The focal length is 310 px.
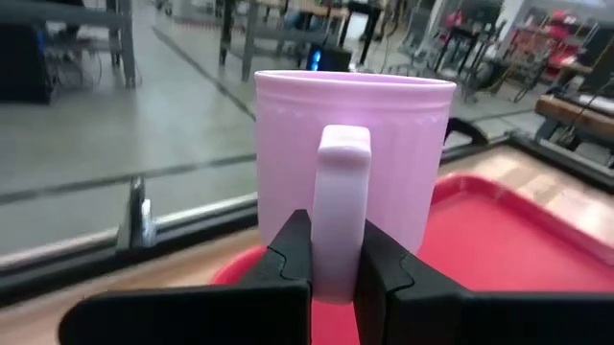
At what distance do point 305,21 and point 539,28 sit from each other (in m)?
3.816

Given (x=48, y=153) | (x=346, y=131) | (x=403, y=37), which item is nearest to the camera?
(x=346, y=131)

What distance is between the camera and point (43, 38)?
2.331m

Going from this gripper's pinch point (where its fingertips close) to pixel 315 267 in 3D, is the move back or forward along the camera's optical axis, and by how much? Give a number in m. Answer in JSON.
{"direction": "back", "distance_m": 0.029}

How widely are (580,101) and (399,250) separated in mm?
1997

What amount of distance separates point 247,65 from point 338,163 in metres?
3.824

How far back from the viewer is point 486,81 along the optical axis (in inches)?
203.79

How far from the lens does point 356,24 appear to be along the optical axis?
4.844 metres

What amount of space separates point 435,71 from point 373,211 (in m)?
6.069

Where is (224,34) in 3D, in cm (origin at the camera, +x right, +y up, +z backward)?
(-105.6, 176.6, -388.6)

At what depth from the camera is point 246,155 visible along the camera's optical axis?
7.332 feet

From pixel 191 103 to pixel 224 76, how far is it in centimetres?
97.6

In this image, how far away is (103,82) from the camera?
2768mm

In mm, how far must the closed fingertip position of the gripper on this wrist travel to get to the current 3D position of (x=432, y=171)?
49

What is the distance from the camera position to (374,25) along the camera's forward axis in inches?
176.75

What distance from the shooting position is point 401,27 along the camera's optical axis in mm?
5373

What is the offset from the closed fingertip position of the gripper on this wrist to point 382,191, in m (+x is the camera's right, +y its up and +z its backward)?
(0.017, 0.013, -0.006)

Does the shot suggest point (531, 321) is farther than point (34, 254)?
No

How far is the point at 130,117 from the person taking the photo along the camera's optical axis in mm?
2374

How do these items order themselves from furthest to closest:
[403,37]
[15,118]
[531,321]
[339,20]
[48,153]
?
[403,37]
[339,20]
[15,118]
[48,153]
[531,321]

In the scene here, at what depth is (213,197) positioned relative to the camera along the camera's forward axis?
68.99 inches

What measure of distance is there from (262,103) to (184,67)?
3967 mm

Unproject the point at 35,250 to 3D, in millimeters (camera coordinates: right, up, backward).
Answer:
(-188, -52, -212)

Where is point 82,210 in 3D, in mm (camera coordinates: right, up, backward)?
(-1111, -171, -1507)

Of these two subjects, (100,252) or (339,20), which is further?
(339,20)

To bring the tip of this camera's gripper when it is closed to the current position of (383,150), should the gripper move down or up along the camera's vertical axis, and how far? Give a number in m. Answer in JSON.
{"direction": "up", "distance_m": 0.028}
